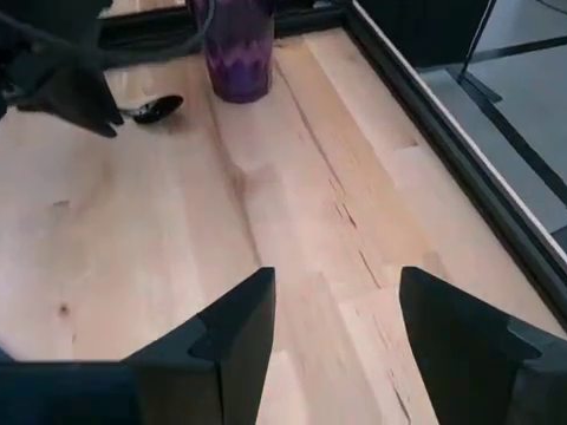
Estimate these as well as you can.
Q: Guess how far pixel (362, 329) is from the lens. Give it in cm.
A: I'd say 25.5 cm.
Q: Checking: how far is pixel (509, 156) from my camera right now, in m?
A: The depth is 1.407 m.
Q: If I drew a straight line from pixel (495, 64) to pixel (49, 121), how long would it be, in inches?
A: Around 75.8 in.
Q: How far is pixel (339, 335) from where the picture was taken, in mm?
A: It's about 253 mm away.
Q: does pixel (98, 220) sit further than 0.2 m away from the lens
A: Yes
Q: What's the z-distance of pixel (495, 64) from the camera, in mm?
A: 1742 mm from the camera.
